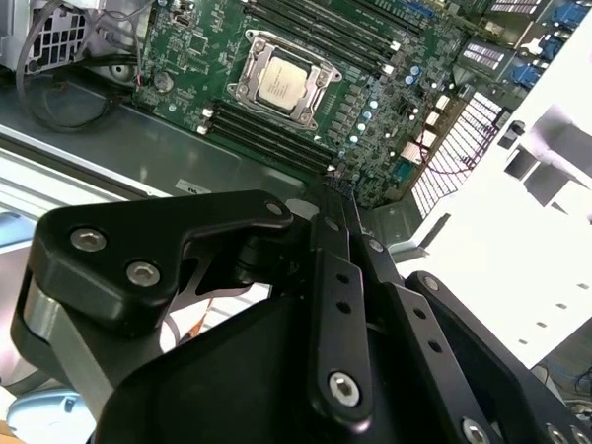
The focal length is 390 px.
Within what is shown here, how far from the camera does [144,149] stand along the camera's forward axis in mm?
363

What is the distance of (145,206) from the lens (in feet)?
0.29

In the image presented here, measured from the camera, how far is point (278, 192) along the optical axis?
16.24 inches

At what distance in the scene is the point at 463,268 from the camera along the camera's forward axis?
51.8 cm

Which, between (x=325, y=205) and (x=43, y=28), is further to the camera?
(x=43, y=28)

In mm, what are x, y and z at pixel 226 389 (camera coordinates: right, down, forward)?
(-11, 27, 64)

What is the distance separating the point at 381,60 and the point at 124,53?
26.6cm

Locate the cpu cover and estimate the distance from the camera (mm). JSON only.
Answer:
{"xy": [260, 55], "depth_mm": 378}

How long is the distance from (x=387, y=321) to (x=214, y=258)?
4.6 cm

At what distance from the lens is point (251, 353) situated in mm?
72

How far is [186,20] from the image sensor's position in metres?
0.37

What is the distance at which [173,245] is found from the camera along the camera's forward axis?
0.272 ft

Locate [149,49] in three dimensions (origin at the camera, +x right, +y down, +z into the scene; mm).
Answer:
(-147, -173, 390)

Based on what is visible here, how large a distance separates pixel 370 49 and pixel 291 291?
1.080 feet

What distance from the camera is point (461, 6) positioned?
0.35 metres

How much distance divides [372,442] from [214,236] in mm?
56

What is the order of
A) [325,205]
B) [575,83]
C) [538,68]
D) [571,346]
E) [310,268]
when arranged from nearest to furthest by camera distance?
1. [310,268]
2. [325,205]
3. [538,68]
4. [575,83]
5. [571,346]
